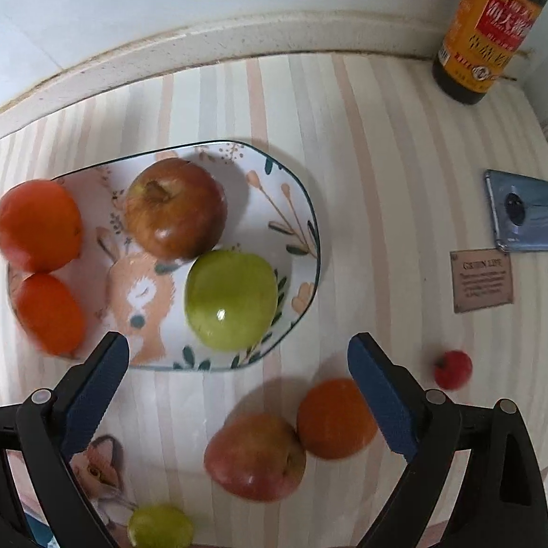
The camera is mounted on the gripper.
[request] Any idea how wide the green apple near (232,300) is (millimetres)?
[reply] I'd say 53 mm.
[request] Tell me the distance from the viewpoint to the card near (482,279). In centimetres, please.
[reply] 17.5 cm or so.
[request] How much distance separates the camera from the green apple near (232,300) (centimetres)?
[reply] 15.1 cm, roughly.
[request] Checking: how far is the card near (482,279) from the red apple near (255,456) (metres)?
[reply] Close to 0.215 m.
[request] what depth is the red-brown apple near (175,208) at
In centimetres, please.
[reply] Somewhere near 15.8 cm.
